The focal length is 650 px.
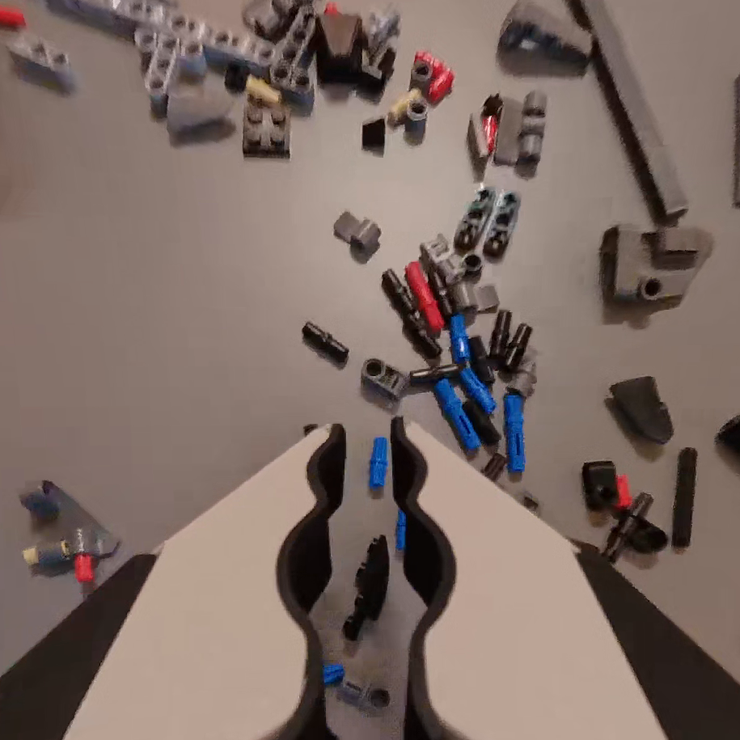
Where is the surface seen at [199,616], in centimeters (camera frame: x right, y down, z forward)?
(-2.2, 3.2, 7.9)

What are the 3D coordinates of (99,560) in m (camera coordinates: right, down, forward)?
(-0.083, 0.061, 0.192)

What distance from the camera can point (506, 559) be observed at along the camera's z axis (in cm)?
9.0

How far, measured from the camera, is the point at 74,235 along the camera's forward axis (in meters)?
0.23

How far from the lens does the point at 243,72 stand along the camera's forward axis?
0.25 m

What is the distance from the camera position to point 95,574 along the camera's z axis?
0.624ft

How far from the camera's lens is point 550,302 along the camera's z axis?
0.23 m

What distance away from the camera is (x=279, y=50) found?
0.25 metres

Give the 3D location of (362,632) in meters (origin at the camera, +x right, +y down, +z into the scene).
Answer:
(-0.002, 0.081, 0.185)

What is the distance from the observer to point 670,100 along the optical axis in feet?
0.83

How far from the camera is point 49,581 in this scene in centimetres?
18.9

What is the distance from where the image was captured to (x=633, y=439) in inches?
8.23
